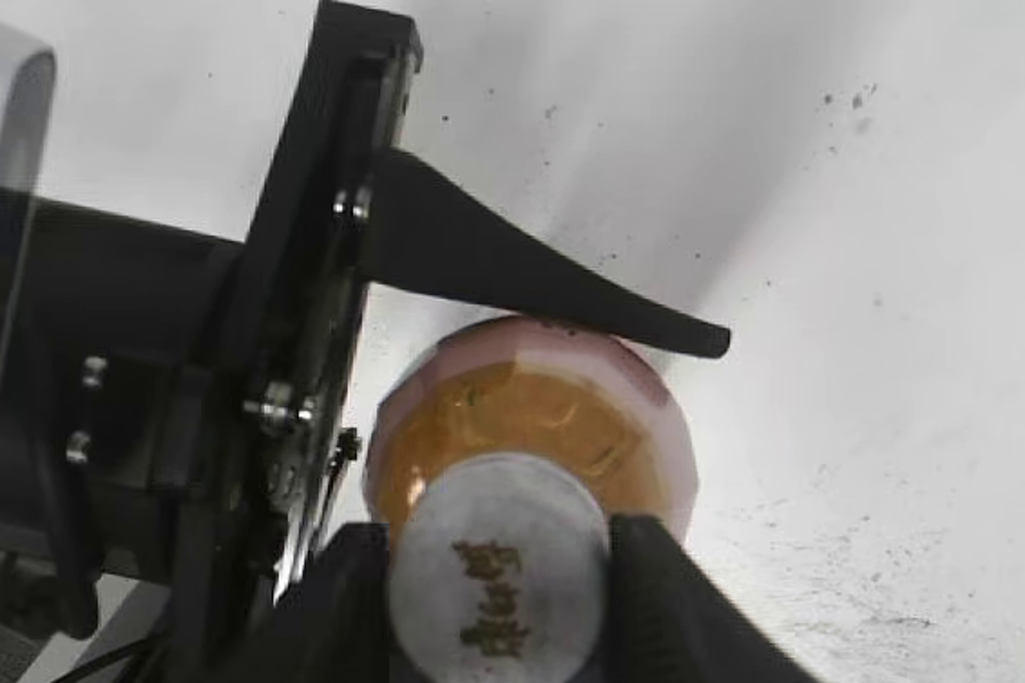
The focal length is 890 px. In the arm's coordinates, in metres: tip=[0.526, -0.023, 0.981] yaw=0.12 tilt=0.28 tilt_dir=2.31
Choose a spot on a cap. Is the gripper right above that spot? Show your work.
Cap: pixel (497, 577)
Going straight down, the gripper lands at: (500, 587)
Gap right in the image: about 0.001 m
Gap up in the image: about 0.006 m
Image right, in the arm's axes = (cos(yaw), sin(yaw)) = (cos(0.12), sin(0.12)) = (0.993, 0.120)
Image up, in the arm's axes = (-sin(yaw), cos(yaw)) = (-0.120, 0.993)
Move = gap right * image right + gap up * image up = 0.001 * (0.993, 0.120) + 0.006 * (-0.120, 0.993) = (0.000, 0.006) m
Goal = tip + move = (0.526, -0.023) + (0.000, 0.006) = (0.526, -0.017) m
Length of the move = sqrt(0.000^2 + 0.006^2) = 0.006 m
Lined up (within 0.02 m)? 0.006 < 0.02, so yes
